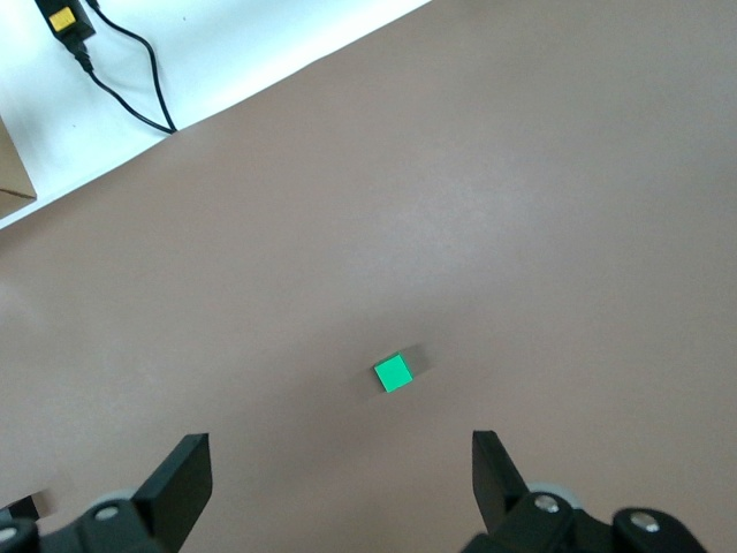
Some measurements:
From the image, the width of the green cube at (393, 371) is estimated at 0.037 meters.
